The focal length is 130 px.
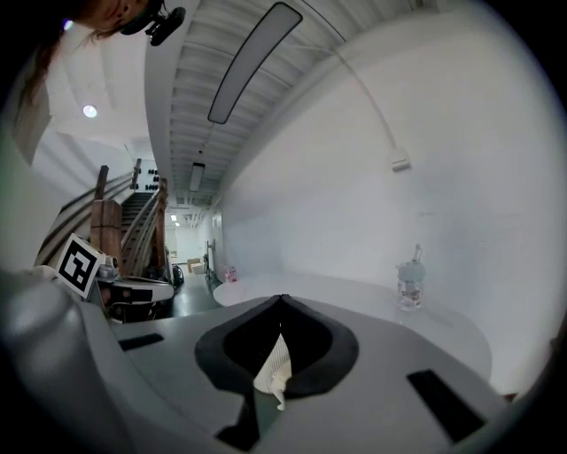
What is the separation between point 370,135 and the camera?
56.4 centimetres

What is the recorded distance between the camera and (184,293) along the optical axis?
2188 millimetres

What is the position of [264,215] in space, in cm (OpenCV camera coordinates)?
(-18.9, -13.2, 134.5)

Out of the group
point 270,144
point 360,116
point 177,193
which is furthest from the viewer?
point 177,193

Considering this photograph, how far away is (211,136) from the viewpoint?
153.4 centimetres

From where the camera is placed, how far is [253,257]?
1521 millimetres

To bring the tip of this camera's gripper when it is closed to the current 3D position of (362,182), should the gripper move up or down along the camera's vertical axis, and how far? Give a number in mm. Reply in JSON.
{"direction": "up", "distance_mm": 301}

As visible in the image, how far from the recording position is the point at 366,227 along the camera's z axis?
623mm

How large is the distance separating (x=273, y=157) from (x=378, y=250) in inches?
46.81

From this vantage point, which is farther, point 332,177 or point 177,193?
point 177,193

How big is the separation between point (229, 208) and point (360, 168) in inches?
81.63

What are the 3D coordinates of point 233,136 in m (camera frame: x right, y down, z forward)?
(-0.715, -1.325, 1.643)

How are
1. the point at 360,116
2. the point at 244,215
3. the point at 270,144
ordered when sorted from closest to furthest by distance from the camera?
the point at 360,116, the point at 270,144, the point at 244,215

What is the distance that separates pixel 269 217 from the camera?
1.270 metres

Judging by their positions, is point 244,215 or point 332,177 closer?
point 332,177

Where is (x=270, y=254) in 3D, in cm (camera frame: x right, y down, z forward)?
(-11.9, 25.0, 126.6)

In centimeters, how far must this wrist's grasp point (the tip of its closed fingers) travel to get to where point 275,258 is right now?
111.5

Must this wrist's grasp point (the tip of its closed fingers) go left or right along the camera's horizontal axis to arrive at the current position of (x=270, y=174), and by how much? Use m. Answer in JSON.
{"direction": "left", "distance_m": 0.115}

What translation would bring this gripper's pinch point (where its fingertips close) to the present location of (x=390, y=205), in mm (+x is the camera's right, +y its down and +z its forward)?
(516, -166, 425)

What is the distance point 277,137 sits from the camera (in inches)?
46.28

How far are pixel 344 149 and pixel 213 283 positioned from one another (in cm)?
361.7

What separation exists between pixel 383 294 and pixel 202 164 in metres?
2.441

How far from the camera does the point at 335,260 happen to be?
2.490ft

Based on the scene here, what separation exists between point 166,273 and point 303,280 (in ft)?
7.877

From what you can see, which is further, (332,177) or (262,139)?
(262,139)

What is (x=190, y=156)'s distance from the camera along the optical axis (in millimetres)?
1792

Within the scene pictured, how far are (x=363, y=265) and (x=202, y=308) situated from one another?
2221mm
